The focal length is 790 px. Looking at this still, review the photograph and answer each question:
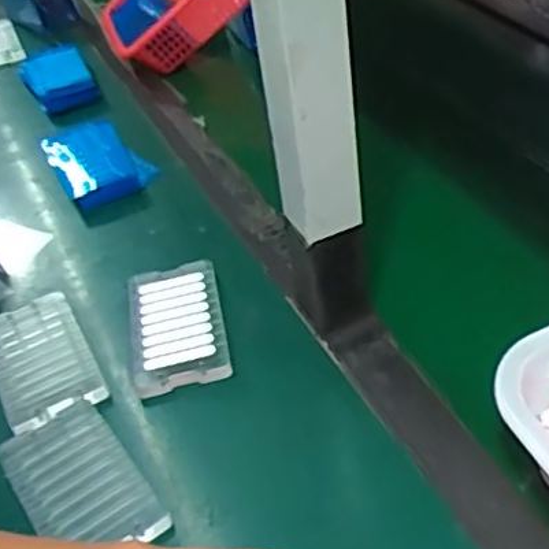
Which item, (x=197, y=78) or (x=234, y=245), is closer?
(x=234, y=245)

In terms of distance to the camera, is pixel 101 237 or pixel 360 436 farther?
pixel 101 237

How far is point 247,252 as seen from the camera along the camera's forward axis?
67.9cm

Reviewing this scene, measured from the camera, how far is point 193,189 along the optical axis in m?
0.77

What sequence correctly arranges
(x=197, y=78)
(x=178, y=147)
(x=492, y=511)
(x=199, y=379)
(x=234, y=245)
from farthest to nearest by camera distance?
(x=197, y=78) > (x=178, y=147) > (x=234, y=245) > (x=199, y=379) > (x=492, y=511)

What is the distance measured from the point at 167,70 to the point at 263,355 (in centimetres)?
50.7

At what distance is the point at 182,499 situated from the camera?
1.669 feet

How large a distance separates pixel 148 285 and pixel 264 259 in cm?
9.8

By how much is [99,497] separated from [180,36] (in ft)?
1.91

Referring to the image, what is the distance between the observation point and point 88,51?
40.66 inches

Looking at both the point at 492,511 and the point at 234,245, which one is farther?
the point at 234,245

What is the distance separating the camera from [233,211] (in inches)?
28.14

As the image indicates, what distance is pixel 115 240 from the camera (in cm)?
72.8

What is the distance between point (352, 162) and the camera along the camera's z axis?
0.50 metres

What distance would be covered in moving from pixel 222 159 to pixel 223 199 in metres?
0.07

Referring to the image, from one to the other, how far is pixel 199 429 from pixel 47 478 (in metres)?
0.10

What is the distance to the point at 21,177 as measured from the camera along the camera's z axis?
827mm

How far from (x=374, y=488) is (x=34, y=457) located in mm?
224

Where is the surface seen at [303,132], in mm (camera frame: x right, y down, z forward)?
(18, -85, 475)

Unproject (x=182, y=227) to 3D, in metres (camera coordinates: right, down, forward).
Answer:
(-0.081, -0.042, 0.717)

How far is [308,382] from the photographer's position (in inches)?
21.61

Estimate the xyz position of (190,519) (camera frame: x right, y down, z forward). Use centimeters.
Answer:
(-5.1, 15.1, 49.6)

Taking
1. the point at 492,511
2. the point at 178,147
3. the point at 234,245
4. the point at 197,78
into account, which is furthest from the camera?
the point at 197,78
